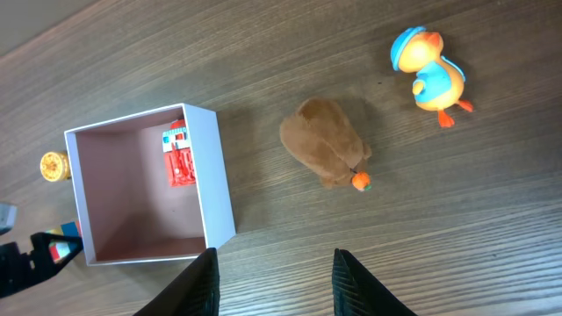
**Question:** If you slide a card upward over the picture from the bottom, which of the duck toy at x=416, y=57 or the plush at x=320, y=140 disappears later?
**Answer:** the duck toy

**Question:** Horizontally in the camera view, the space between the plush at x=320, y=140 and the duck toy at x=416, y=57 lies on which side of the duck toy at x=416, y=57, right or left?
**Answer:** left

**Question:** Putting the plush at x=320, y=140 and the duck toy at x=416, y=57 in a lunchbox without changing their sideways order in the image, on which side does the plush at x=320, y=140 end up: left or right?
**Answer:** left

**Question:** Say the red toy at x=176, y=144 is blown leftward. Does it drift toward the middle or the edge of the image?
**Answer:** the edge

